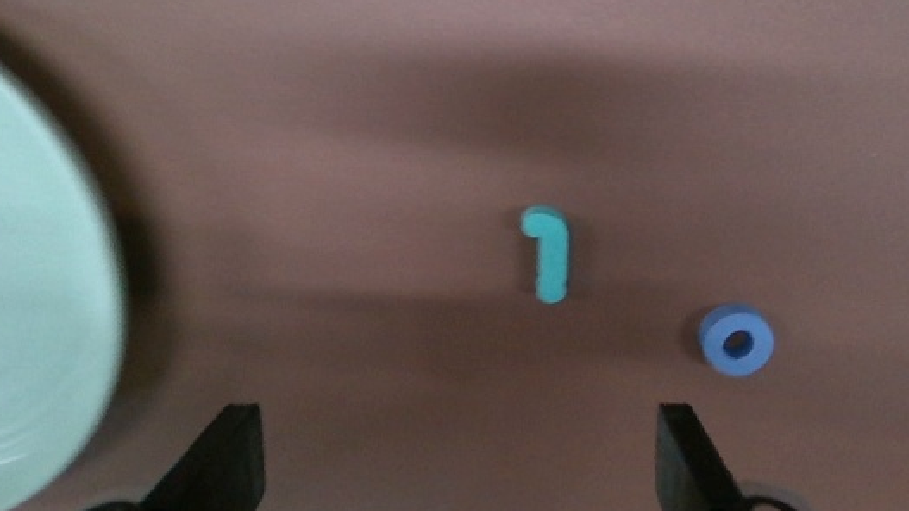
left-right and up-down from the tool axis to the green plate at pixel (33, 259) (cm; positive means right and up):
(-15.2, 2.4)
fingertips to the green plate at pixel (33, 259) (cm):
16.7
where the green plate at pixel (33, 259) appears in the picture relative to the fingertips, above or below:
above
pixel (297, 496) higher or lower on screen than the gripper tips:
lower
